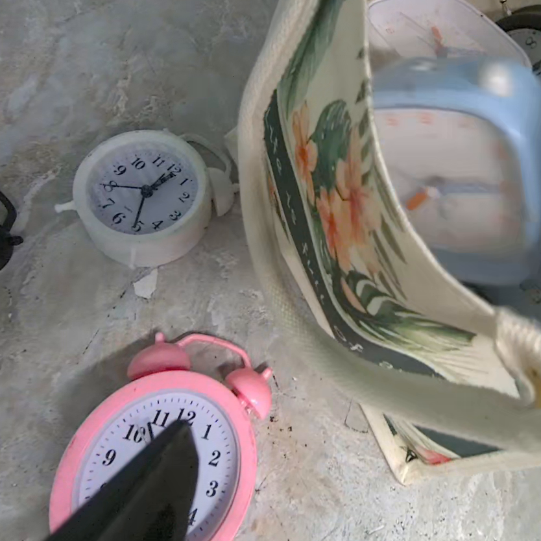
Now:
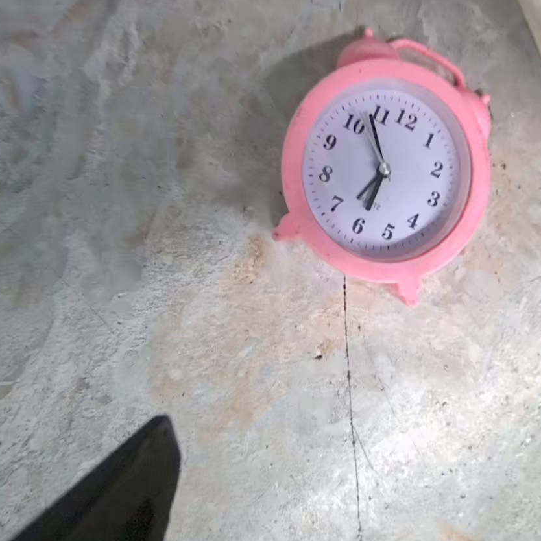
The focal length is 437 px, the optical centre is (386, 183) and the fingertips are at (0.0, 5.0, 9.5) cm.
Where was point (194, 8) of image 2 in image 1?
out of view
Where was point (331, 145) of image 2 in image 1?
[110, 460]
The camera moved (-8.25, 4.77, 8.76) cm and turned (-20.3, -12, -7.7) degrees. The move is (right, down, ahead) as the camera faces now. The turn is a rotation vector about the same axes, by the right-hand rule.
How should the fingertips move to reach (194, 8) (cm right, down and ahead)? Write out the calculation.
Match in image 1: out of view, so can't triangulate
Depth ≈ 24.4 cm
Right of the camera ≈ -10.7 cm
Down from the camera ≈ -9.1 cm
Offset = (right, down, depth) - fingertips = (-10.7, -9.1, 24.4) - (0.0, 5.0, 9.5) = (-10.7, -14.1, 14.9) cm
Between the fingers? no
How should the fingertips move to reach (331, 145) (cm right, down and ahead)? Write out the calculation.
Match in image 1: (110, 460)
Lens distortion: small
Without the rotation = (110, 460) rotated by (20.3, 12, 7.7) degrees = (231, 237)
Disparity in x = 231 - 331 = -100 px
Pixels from centre = 231 - 386 = -155 px
Depth = (focal length * move right - pixels from centre * move ahead) / disparity = (437 * (-8.25) - (-155) * 8.76) / (-100) = (-3605.25 - (-1357.8)) / (-100) = -2247.45 / (-100) = 22.5 cm
Right of the camera ≈ -2.9 cm
Down from the camera ≈ -1.8 cm
Offset = (right, down, depth) - fingertips = (-2.9, -1.8, 22.5) - (0.0, 5.0, 9.5) = (-2.9, -6.8, 13.0) cm
Between the fingers? no
